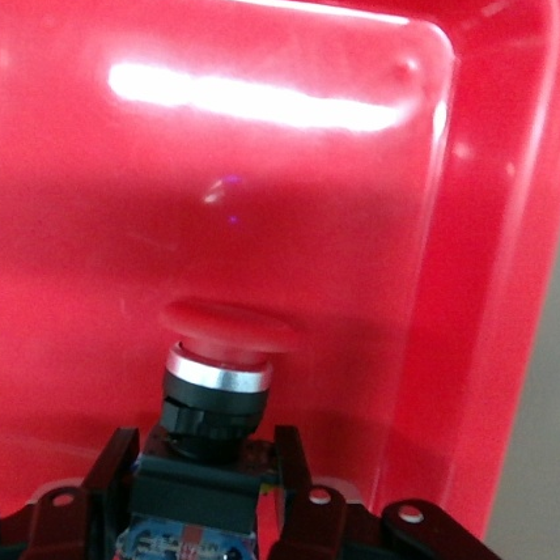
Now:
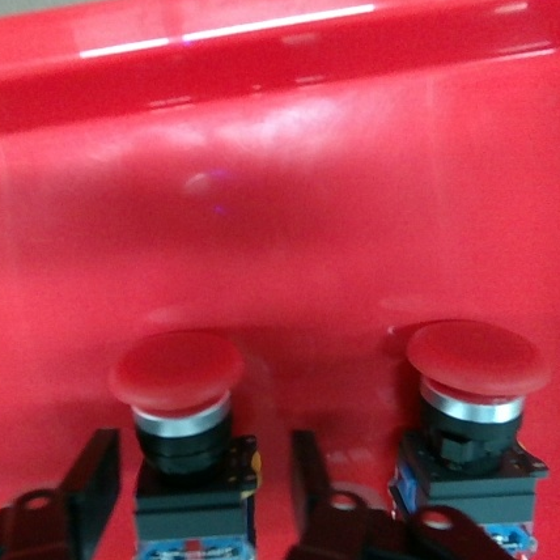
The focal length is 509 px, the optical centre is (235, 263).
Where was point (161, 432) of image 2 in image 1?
moved
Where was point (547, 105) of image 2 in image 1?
[375, 77]
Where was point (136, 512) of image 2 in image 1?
moved
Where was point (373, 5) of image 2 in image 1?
out of view
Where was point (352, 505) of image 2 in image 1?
on the gripper
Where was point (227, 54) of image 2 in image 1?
out of view
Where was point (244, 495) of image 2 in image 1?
moved
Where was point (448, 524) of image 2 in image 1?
on the gripper
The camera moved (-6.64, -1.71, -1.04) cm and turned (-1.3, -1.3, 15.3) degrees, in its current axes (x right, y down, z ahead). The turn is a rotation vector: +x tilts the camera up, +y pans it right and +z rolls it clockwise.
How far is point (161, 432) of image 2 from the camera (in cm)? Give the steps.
Match in image 1: it moved, so can't triangulate
Estimated depth ≈ 14.0 cm
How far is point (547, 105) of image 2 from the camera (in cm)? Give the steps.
Match in image 1: (375, 77)
Lens distortion: small
Without the rotation = (375, 77) rotated by (1.3, 1.3, -15.3) degrees = (332, 30)
Disparity in x = 332 - 547 = -215 px
Pixels from centre = 332 - 235 = 97 px
Depth = (focal length * move right - pixels from centre * move ahead) / disparity = (509 * (-6.64) - 97 * (-1.04)) / (-215) = (-3379.76 - (-100.88)) / (-215) = -3278.88 / (-215) = 15.3 cm
